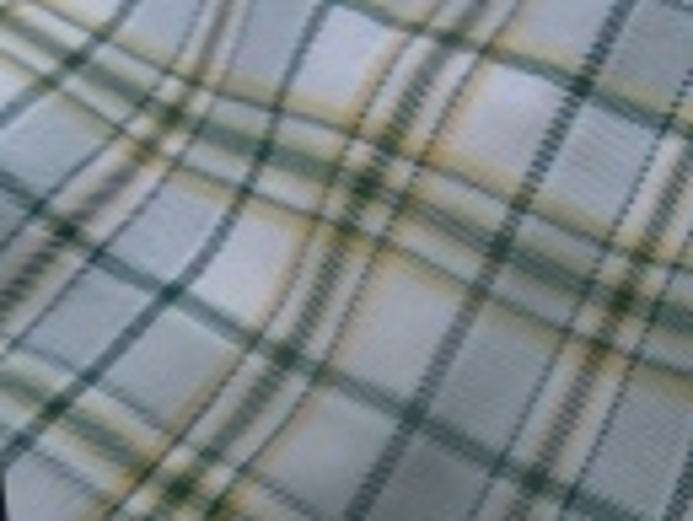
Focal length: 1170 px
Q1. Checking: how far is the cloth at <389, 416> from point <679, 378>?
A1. 3.3 centimetres.

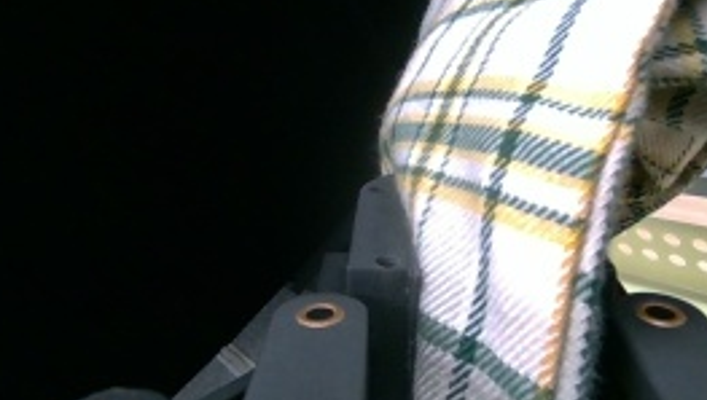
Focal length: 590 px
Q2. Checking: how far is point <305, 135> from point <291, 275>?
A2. 33.7 centimetres.

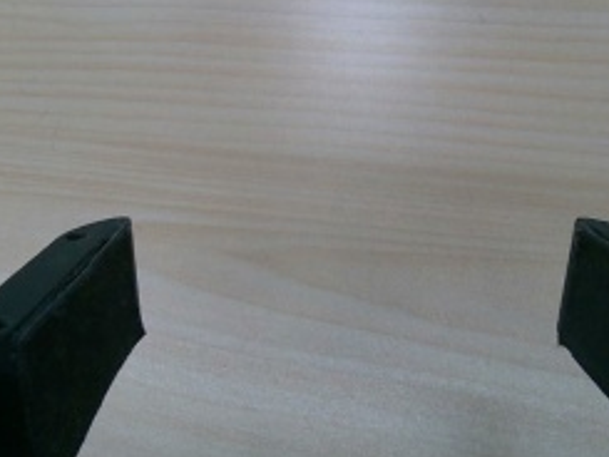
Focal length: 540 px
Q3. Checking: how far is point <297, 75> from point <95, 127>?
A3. 7.7 centimetres.

